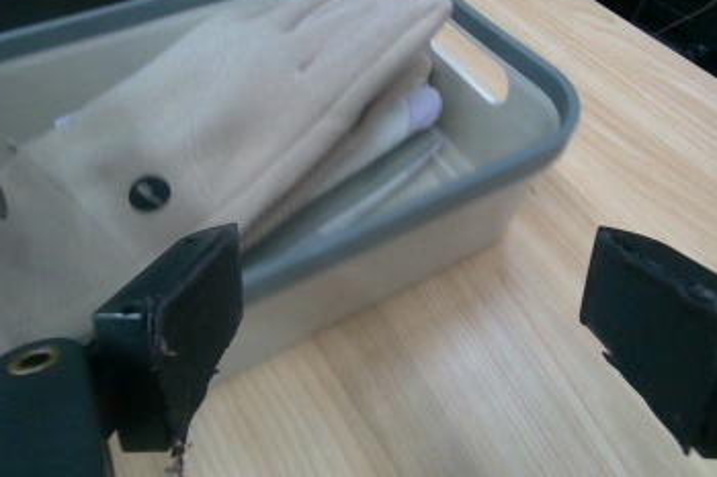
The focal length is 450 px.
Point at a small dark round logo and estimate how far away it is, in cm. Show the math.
Location: (150, 189)
Endpoints: (130, 194), (169, 194)
Size in the image = 169 - 130 = 39 px
Physical size ≈ 1.5 cm
Depth = focal length · physical size / size in the image = 450 · 1.5 / 39 = 17.3 cm
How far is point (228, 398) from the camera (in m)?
0.21
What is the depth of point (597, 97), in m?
0.33
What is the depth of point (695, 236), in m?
0.26
